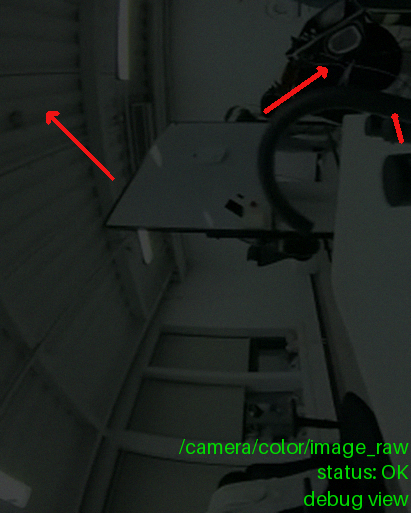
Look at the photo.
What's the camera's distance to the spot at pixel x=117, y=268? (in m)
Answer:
3.7 m.
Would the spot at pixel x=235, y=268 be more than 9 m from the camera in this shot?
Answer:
No.
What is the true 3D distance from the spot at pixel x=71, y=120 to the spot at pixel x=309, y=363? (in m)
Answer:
3.9 m.
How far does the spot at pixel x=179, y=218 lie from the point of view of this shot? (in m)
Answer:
1.3 m.
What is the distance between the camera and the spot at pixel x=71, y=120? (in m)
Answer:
2.5 m.
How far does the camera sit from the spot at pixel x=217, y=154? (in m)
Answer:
1.6 m.
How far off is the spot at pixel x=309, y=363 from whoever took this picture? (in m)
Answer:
3.3 m.
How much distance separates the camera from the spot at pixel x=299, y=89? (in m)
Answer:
1.1 m.
